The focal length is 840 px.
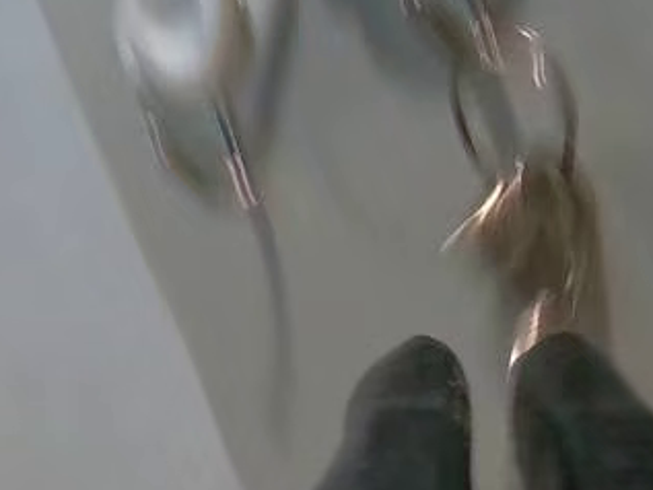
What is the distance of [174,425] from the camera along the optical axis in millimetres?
208

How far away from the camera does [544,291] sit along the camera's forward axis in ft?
0.407

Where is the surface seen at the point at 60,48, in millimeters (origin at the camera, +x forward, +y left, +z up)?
(202, 59, 44)

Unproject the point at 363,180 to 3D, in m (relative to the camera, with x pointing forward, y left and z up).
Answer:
(0.147, -0.007, 0.011)

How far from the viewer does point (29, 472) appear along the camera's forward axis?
26.9 centimetres

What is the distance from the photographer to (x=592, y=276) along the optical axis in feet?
0.389

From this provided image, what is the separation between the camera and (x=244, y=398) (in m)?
0.185

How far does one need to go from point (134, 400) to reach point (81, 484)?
4.8 centimetres

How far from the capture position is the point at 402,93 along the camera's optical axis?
13.6 centimetres

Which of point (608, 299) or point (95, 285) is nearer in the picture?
point (608, 299)

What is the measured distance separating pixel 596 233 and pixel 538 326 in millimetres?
18

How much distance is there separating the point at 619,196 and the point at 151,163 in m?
0.108

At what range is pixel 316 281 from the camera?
0.161m

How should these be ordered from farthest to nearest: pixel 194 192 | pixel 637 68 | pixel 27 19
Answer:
pixel 27 19
pixel 194 192
pixel 637 68

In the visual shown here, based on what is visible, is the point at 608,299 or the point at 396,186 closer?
the point at 608,299

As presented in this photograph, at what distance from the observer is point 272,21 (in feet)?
0.498

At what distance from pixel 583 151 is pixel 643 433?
0.177ft

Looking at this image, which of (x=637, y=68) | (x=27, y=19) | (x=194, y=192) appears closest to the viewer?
(x=637, y=68)

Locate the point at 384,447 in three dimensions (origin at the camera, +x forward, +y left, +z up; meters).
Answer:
(0.073, -0.005, -0.018)

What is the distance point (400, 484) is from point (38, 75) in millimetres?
172

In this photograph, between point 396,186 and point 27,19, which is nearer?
point 396,186

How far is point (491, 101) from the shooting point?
12.5 centimetres

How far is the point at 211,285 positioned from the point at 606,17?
103 mm
